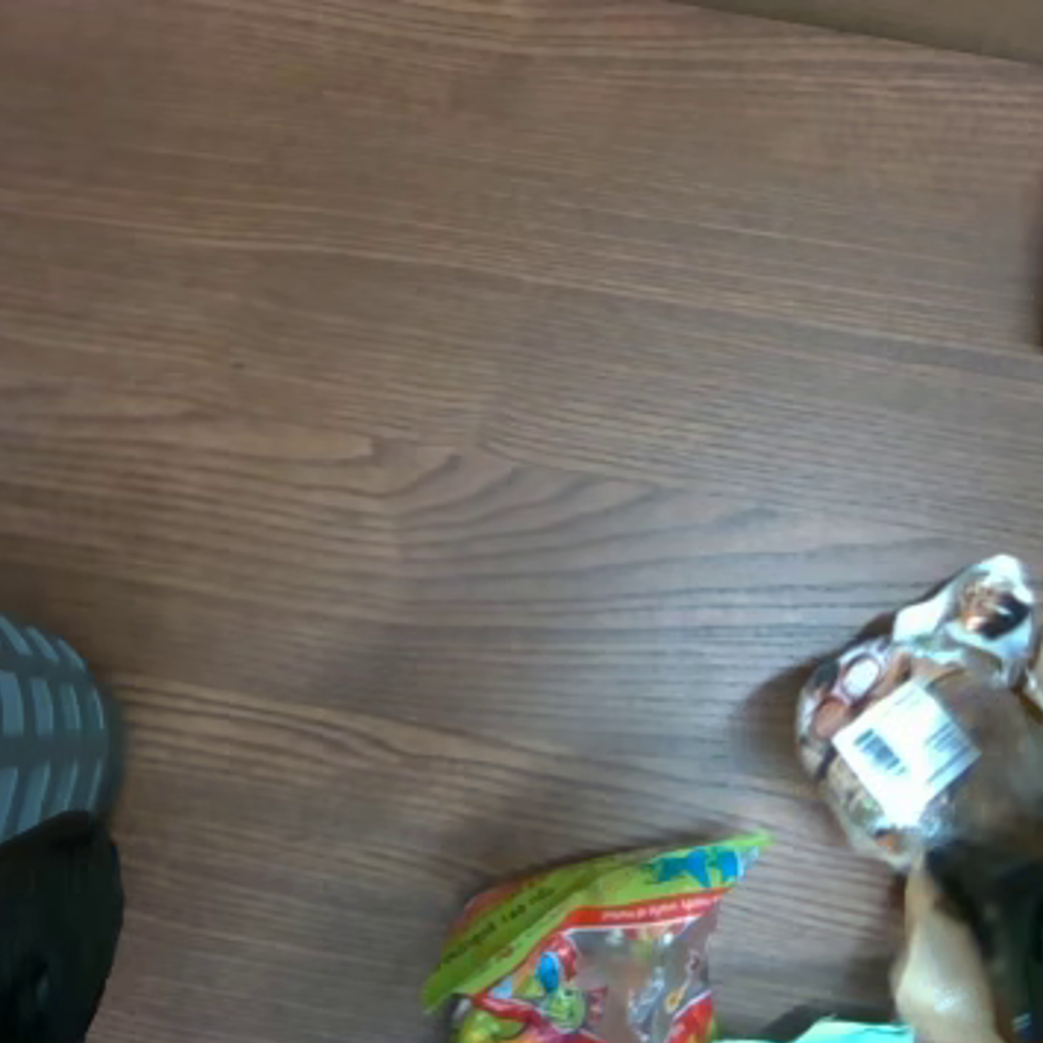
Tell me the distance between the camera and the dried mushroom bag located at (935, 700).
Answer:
~0.383 metres
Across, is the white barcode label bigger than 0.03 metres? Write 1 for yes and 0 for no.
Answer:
1
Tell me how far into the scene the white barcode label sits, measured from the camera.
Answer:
~0.376 metres
